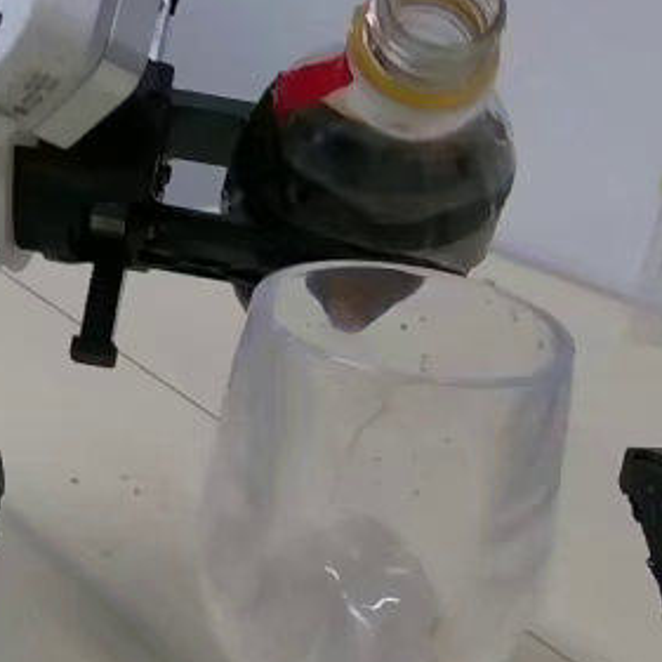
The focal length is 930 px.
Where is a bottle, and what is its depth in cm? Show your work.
Position in the image: (375, 144)
Opposite edges: (287, 69), (507, 123)
Size in pixels = √((507 - 287)² + (123 - 69)²) = 227 px
True size ≈ 5.2 cm
Depth = focal length × true size / size in pixels = 930 × 5.2 / 227 = 21.3 cm
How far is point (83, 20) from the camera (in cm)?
17.3
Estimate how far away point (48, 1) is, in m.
0.169
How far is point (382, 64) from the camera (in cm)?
18.9
